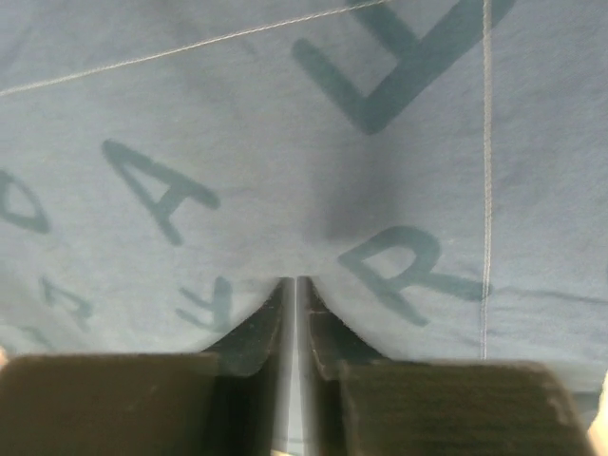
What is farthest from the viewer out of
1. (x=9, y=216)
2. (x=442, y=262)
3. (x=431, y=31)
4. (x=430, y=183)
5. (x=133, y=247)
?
(x=9, y=216)

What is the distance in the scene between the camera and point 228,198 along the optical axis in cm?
16.6

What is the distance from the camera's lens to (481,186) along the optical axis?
12.7 cm

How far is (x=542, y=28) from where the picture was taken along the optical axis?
3.75 inches

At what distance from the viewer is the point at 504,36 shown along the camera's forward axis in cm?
9.9

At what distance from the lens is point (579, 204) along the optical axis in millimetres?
121

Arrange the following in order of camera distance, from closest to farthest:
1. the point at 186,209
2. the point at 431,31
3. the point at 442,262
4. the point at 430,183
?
the point at 431,31 → the point at 430,183 → the point at 442,262 → the point at 186,209

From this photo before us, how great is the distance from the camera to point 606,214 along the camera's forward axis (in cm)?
12.0

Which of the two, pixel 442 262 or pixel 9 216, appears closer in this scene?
pixel 442 262

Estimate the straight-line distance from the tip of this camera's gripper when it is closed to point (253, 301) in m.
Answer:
0.069

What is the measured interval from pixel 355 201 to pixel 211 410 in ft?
0.402

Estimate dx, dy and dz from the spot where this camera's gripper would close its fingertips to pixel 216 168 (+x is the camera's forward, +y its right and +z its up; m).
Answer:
(0.009, -0.033, 0.047)

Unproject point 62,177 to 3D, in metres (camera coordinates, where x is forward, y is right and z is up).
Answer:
(0.194, -0.127, 0.028)

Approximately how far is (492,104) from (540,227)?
1.95 inches

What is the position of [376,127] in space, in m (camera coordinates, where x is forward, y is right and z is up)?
(0.126, 0.025, 0.035)

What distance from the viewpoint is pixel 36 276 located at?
0.919 feet

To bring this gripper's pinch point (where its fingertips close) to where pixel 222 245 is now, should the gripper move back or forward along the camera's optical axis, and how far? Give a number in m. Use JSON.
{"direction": "forward", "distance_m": 0.039}

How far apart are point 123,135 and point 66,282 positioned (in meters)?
0.164

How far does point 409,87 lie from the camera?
114 millimetres

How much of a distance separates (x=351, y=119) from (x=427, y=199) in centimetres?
4.1

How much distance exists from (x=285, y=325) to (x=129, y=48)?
0.380 ft

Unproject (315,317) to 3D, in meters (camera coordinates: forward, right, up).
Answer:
(0.100, 0.003, -0.023)

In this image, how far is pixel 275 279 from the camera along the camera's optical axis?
192mm

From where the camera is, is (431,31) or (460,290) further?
(460,290)

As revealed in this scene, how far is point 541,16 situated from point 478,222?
67mm

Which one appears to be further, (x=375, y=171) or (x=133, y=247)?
(x=133, y=247)

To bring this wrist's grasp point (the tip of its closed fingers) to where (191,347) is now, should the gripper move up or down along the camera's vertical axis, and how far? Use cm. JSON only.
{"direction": "down", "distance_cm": 6.4}
